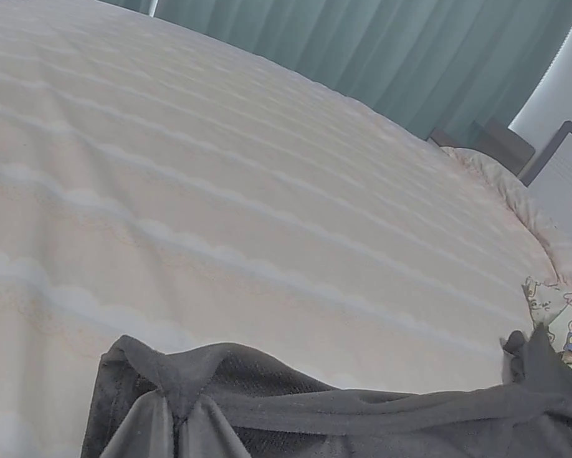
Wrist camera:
Does the gap between the lens and the spot at (52, 393) exceed 10in? Format: JSON
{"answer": false}
Can you tell how far the spot at (376, 386) is from the camera? I need it in inches. Format: JSON
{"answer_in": 8.4}
The spot at (28, 90) or the spot at (194, 306): which one is farther away from the camera? Format: JSON
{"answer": "spot at (28, 90)"}
Please identify which of the spot at (135, 136) and the spot at (350, 121) is nearest the camera. Format: JSON
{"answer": "spot at (135, 136)"}
